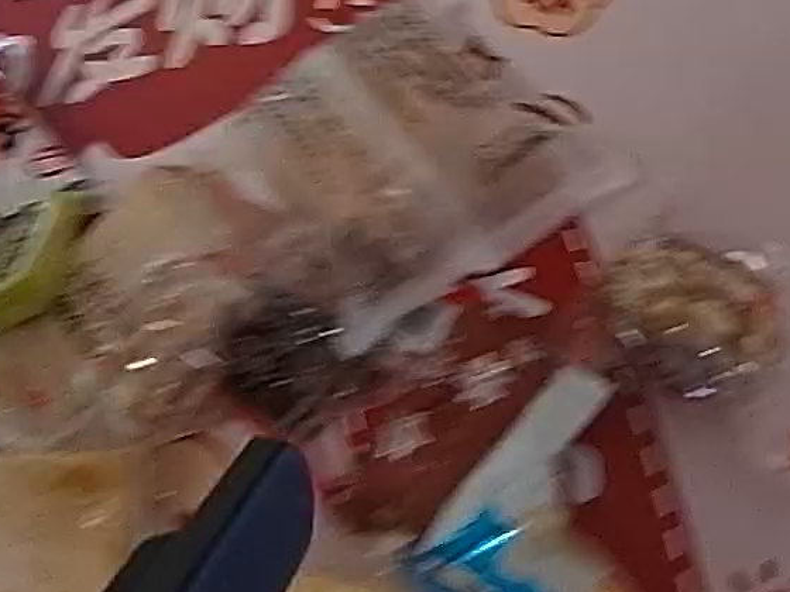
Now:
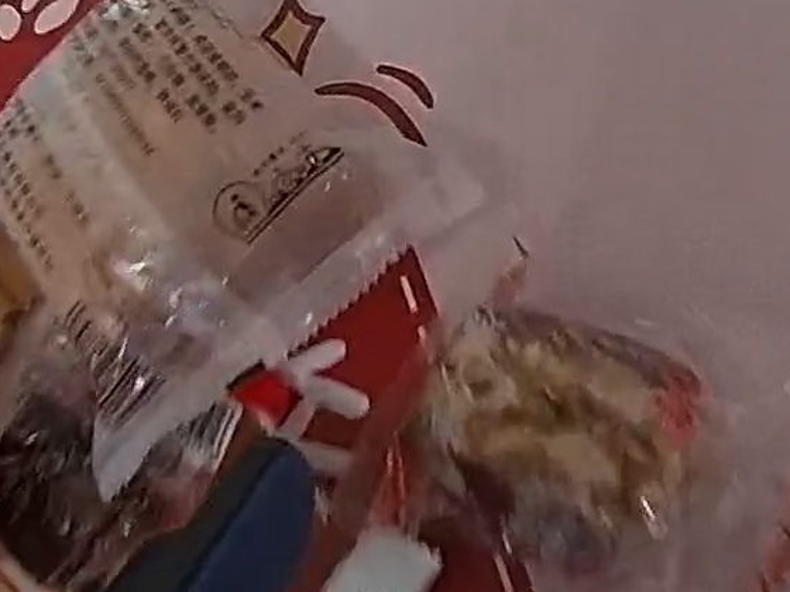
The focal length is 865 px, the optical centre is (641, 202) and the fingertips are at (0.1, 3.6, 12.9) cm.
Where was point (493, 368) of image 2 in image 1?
[658, 263]
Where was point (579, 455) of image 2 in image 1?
[708, 317]
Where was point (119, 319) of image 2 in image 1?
[382, 229]
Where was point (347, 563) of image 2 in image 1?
[543, 394]
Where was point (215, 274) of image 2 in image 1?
[462, 204]
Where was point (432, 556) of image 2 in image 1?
[606, 387]
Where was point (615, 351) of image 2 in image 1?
[729, 263]
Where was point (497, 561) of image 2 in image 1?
[631, 410]
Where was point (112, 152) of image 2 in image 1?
[388, 117]
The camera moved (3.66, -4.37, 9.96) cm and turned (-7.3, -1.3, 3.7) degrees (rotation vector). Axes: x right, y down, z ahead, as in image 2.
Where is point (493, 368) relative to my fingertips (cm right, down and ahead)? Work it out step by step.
Match in image 1: (658, 263)
Lens distortion: small
Corrected for the turn = (658, 263) rotated by (7.3, 1.3, -3.7) degrees = (678, 151)
Disparity in y = 151 - 368 = -217 px
Pixels from centre = 151 - 202 = -51 px
Depth = (focal length * move down - pixels from centre * move ahead) / disparity = (865 * (-4.37) - (-51) * 9.96) / (-217) = (-3780.05 - (-507.96)) / (-217) = -3272.09 / (-217) = 15.1 cm
Right of the camera = (x - centre x) * depth / focal length = (493 - 641) * 15.1 / 865 = -2.6 cm
Down from the camera = (y - centre y) * depth / focal length = (368 - 202) * 15.1 / 865 = 2.9 cm
Offset = (right, down, depth) - fingertips = (-2.6, 2.9, 15.1) - (0.1, 3.6, 12.9) = (-2.7, -0.7, 2.2) cm
Would closing now pinch that exact spot? no
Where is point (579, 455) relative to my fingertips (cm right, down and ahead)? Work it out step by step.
Match in image 1: (708, 317)
Lens distortion: small
Corrected for the turn = (708, 317) rotated by (7.3, 1.3, -3.7) degrees = (731, 201)
Disparity in y = 201 - 455 = -254 px
Pixels from centre = 201 - 202 = -1 px
Depth = (focal length * move down - pixels from centre * move ahead) / disparity = (865 * (-4.37) - (-1) * 9.96) / (-254) = (-3780.05 - (-9.96)) / (-254) = -3770.09 / (-254) = 14.8 cm
Right of the camera ≈ -1.1 cm
Down from the camera ≈ 4.5 cm
Offset = (right, down, depth) - fingertips = (-1.1, 4.5, 14.8) - (0.1, 3.6, 12.9) = (-1.2, 0.9, 1.9) cm
Would closing now pinch that exact spot? no
